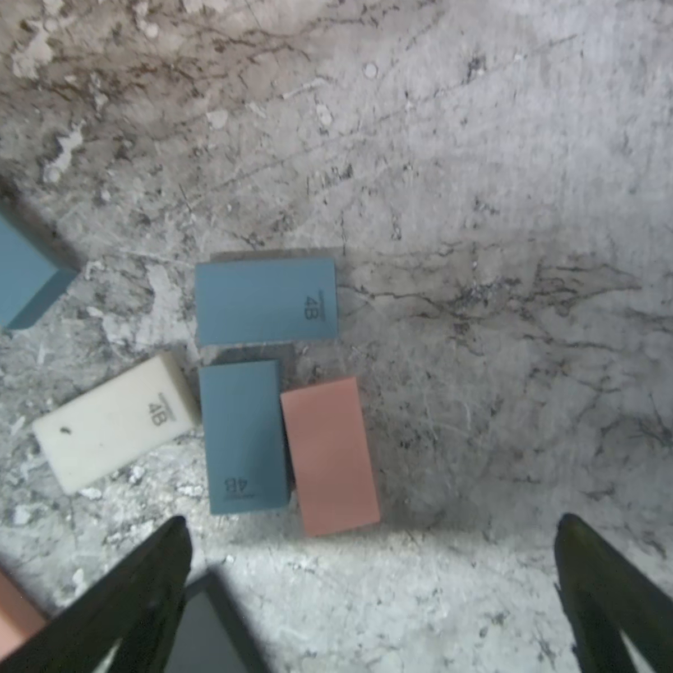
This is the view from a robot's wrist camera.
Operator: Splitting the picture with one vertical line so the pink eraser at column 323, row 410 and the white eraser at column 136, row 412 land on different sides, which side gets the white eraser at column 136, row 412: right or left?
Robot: Left
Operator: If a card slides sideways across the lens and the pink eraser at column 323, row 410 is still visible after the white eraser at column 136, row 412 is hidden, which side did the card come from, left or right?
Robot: Left
